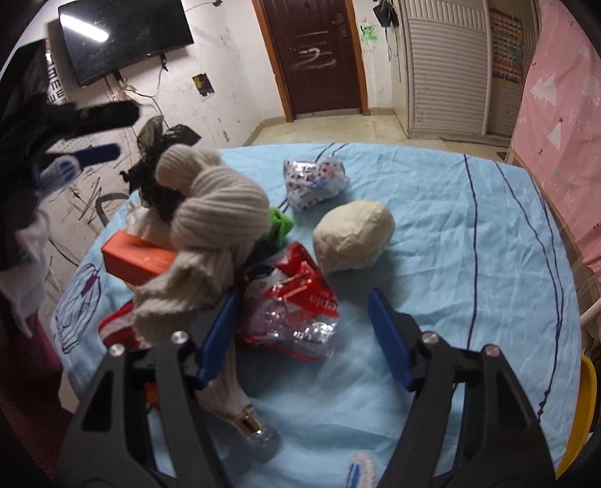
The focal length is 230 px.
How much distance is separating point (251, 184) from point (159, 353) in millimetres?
95

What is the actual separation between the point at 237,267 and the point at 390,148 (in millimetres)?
205

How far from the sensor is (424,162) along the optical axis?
20.7 cm

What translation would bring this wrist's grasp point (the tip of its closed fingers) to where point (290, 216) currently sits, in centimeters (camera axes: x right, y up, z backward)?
(-1.3, 5.4, -6.9)

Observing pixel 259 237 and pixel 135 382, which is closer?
pixel 135 382

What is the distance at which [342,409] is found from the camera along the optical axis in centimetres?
9.2

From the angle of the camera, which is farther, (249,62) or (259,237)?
(249,62)

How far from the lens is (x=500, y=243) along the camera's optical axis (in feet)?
0.432

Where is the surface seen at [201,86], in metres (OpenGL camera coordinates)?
(-0.768, 1.130, -1.340)

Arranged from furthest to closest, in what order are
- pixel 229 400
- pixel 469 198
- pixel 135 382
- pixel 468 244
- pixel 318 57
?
pixel 318 57, pixel 469 198, pixel 468 244, pixel 229 400, pixel 135 382

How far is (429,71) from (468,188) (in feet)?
5.701

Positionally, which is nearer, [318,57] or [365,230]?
[365,230]

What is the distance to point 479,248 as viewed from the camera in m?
0.136

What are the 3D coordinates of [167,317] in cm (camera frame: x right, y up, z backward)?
(-6.4, -3.8, -9.1)

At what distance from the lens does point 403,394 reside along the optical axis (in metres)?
0.091

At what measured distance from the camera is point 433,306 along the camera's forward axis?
12.0cm

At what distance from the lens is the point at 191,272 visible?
0.102 m

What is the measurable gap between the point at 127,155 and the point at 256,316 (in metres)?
1.211

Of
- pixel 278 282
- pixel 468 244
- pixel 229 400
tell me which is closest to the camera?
pixel 229 400

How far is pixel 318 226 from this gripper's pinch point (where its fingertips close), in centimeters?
4.6

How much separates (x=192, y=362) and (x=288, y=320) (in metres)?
0.051

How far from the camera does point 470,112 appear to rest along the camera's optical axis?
4.345 feet

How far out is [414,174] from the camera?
19.9 cm

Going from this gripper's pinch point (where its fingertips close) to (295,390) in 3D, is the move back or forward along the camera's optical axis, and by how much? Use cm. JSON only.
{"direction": "back", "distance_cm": 2.4}

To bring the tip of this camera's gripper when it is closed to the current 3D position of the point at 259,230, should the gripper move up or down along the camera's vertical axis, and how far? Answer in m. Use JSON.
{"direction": "up", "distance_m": 0.040}

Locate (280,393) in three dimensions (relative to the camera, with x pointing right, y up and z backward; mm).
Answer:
(-13, -85, -105)

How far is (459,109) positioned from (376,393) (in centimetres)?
206.9
